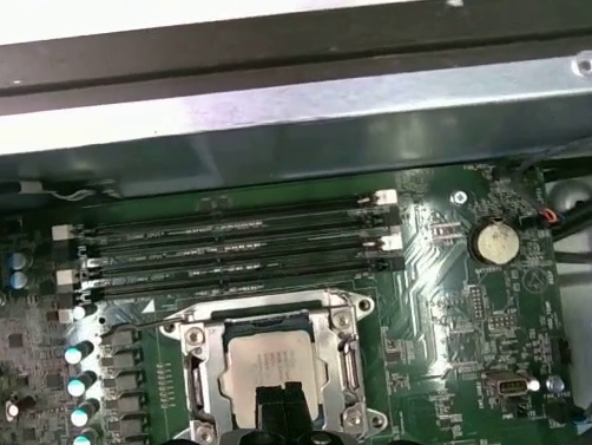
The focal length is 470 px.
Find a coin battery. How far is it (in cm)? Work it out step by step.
Position in the image: (494, 243)
Opposite edges: (471, 242), (519, 242)
Size in the image = 519 − 471 = 48 px
Real size ≈ 2.2 cm
Depth = focal length × real size ÷ size in the image = 470 × 2.2 ÷ 48 = 21.5 cm
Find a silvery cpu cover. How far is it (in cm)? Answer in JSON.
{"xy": [196, 375], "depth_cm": 21.9}
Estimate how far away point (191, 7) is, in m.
0.257
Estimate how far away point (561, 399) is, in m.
0.223
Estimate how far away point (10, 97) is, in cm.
7.8
